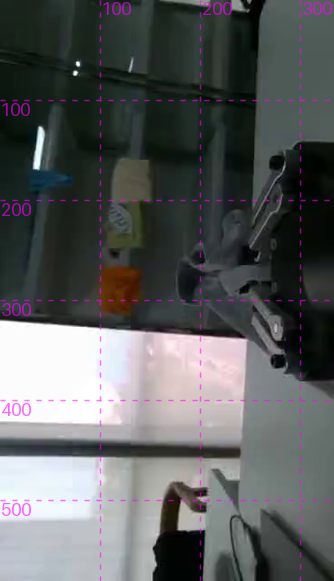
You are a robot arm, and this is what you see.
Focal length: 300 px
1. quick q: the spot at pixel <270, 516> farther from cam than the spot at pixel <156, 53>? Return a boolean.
false
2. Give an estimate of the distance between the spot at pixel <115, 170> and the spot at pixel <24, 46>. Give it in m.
0.71
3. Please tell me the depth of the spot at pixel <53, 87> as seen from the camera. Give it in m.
1.19
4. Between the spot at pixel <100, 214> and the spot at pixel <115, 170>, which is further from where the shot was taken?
spot at pixel <100, 214>
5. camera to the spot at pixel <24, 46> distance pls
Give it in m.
1.30
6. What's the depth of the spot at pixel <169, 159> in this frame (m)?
1.62
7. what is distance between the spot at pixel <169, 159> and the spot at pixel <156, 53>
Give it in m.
0.66
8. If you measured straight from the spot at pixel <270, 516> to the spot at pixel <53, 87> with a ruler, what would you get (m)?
1.51
